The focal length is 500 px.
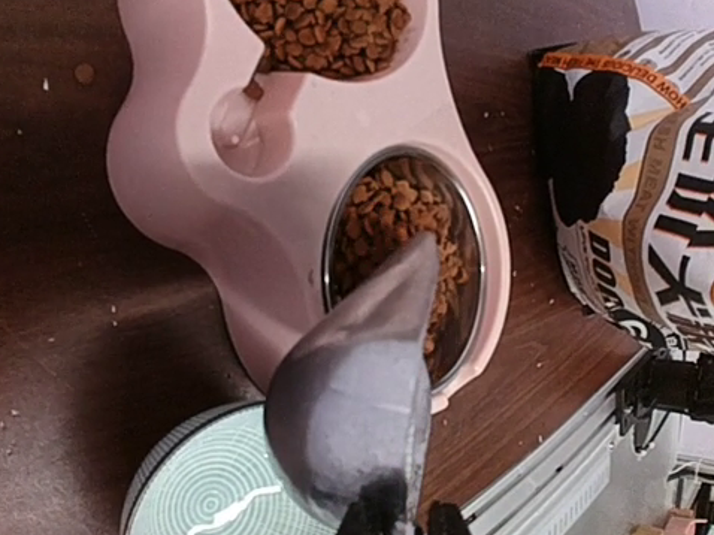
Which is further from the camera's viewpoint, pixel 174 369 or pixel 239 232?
pixel 174 369

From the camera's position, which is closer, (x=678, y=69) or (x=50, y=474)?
(x=50, y=474)

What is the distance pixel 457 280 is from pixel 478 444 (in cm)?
14.1

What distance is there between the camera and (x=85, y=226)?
18.0 cm

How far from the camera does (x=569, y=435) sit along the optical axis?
0.433 m

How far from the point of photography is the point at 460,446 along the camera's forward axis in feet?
1.070

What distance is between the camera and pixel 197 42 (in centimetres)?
15.9

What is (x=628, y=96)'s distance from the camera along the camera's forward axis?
26.8 cm

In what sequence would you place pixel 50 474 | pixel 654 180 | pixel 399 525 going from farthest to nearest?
1. pixel 654 180
2. pixel 50 474
3. pixel 399 525

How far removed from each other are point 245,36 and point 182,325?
0.392 ft

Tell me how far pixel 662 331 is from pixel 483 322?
124 mm

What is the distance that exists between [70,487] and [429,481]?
8.63 inches

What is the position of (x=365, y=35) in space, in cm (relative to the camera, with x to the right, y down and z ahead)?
(0.2, -10.5, 21.0)

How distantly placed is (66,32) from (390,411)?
0.630 feet

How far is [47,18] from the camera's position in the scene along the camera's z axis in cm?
16.2

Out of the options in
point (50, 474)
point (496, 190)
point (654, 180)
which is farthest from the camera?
point (496, 190)

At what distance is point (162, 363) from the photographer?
0.657 feet

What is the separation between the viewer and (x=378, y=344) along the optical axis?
0.102 meters

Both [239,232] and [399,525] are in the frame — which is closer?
[399,525]

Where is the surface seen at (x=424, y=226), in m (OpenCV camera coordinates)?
(0.034, -0.021, 0.253)

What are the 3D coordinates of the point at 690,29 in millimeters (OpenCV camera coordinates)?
(500, -365, 584)

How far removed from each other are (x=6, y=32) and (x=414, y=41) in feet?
0.606

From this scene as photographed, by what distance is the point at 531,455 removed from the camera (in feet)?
1.274
